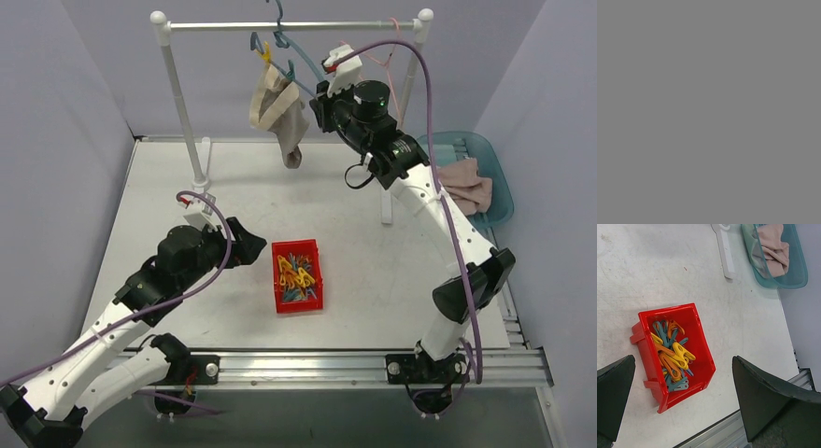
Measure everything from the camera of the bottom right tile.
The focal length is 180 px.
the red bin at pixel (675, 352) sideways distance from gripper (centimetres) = left by 2.7
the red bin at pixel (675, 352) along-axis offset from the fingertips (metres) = 0.128
